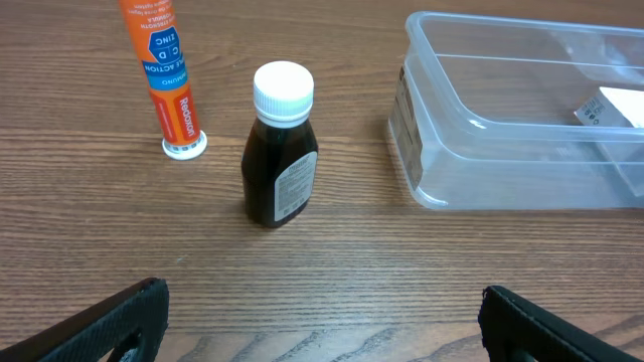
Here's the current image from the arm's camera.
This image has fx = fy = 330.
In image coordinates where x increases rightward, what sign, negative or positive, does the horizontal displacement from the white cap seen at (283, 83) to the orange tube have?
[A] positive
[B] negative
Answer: B
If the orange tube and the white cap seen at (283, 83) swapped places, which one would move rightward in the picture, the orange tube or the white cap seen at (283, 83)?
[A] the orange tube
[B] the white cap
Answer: A
